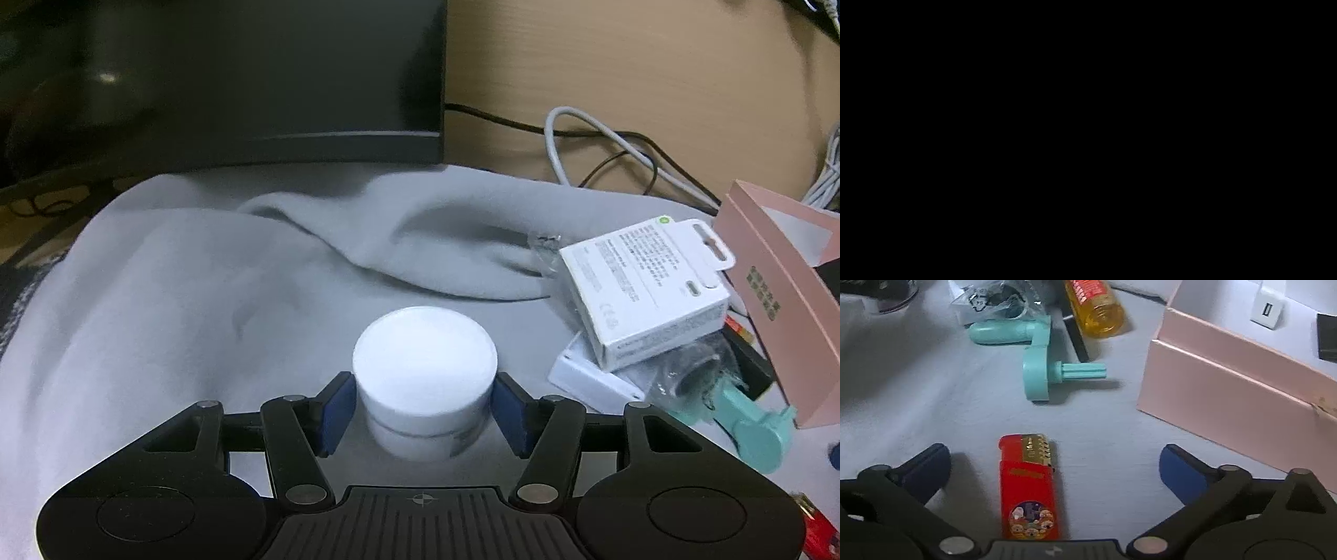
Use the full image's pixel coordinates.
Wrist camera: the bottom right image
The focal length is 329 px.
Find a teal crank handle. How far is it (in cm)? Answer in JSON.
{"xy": [1044, 364], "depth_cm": 17.2}
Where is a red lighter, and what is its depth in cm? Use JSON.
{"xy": [1028, 491], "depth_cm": 13.6}
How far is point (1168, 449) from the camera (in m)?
0.124
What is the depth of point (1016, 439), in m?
0.155
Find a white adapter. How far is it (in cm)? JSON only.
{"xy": [1269, 305], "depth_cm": 21.0}
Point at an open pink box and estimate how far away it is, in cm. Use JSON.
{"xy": [1247, 381], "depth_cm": 12.8}
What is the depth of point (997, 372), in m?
0.203
